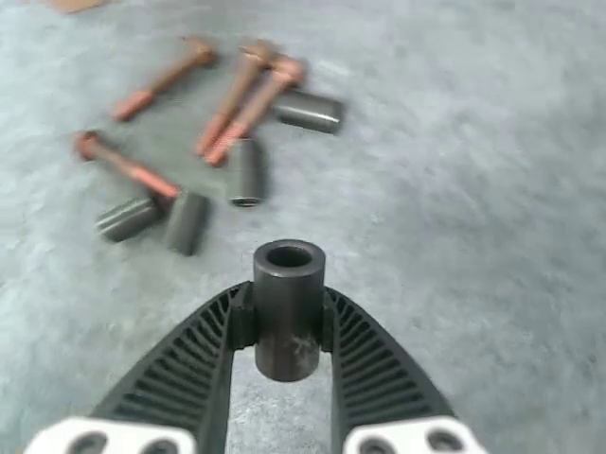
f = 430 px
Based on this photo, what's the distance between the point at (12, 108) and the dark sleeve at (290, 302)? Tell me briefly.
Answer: The Euclidean distance from the point at (12, 108) to the dark sleeve at (290, 302) measures 0.279 m.
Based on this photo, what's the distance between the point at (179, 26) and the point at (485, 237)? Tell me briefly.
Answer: The Euclidean distance from the point at (179, 26) to the point at (485, 237) measures 0.222 m.
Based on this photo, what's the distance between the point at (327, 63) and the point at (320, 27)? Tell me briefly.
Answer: The Euclidean distance from the point at (327, 63) to the point at (320, 27) measures 0.023 m.
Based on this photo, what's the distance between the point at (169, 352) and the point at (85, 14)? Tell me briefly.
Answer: The Euclidean distance from the point at (169, 352) to the point at (85, 14) measures 0.282 m.
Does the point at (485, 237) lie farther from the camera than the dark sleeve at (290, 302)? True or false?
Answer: true
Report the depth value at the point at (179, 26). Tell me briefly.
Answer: Relative to the camera, the point at (179, 26) sits at a depth of 0.270 m.
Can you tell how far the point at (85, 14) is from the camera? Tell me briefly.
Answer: Measured from the camera, the point at (85, 14) is 0.287 m away.
